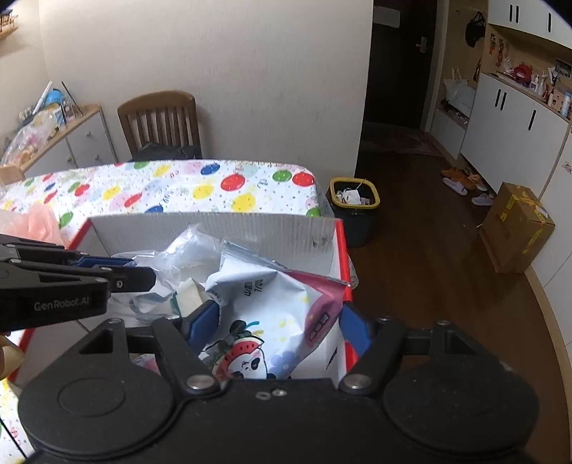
range to the snack bag seen at (272, 314): 0.13 m
the point at (141, 133) depth value: 1.07 m
closest to lens, the point at (203, 327) or the point at (477, 81): the point at (203, 327)
farther object (the point at (375, 175) | the point at (123, 281)): the point at (375, 175)
distance from the snack bag seen at (272, 314) to the point at (375, 175): 1.82 m
estimated depth of the point at (427, 66): 1.88 m
